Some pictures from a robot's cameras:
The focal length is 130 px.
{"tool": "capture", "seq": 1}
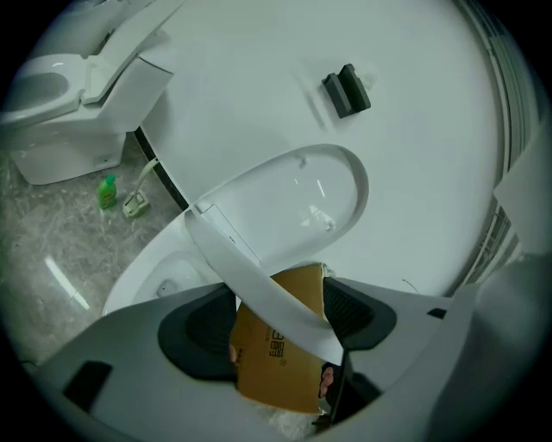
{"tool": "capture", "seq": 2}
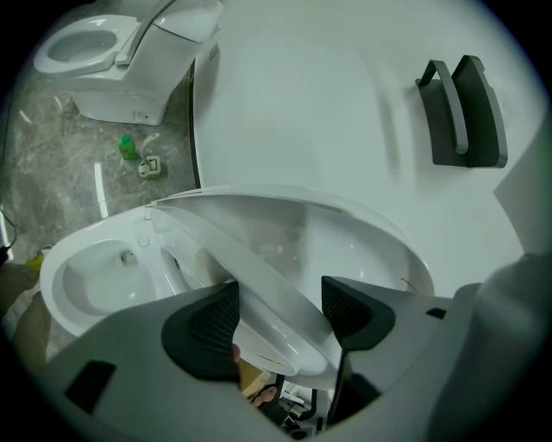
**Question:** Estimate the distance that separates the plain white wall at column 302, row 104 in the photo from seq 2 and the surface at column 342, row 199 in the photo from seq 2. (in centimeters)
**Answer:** 23.7 cm

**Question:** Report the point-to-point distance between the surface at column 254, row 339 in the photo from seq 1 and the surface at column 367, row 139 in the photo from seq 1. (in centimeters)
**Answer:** 109.0 cm

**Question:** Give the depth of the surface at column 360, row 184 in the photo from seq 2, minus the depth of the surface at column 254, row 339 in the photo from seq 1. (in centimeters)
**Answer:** -32.1 cm

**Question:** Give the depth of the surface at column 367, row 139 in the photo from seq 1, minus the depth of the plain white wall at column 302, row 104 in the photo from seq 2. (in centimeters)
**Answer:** 17.2 cm

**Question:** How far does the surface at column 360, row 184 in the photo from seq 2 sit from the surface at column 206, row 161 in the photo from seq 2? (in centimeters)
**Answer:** 65.2 cm

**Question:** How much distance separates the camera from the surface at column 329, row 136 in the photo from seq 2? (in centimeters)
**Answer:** 23.4 cm

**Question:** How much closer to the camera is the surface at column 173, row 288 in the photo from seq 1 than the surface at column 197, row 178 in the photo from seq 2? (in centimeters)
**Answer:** 25.7 cm

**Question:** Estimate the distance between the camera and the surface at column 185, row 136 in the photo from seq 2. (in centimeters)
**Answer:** 62.2 cm

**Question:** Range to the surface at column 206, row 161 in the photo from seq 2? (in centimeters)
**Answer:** 56.5 cm

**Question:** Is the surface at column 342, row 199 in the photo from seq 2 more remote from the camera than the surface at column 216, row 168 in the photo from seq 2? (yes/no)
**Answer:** No

